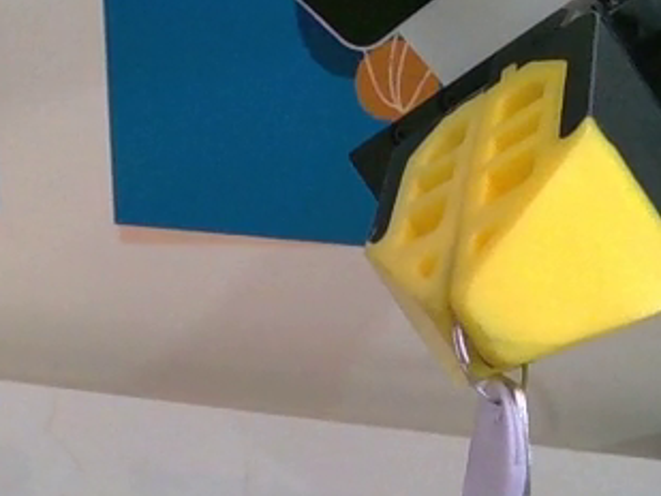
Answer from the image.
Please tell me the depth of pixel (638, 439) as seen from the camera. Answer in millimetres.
around 715 mm

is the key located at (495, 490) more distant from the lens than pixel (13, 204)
no

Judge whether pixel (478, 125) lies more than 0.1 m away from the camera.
yes

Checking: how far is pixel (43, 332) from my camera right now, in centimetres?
around 75 cm

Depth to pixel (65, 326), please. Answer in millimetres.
around 748 mm

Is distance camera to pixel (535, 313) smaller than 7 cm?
no

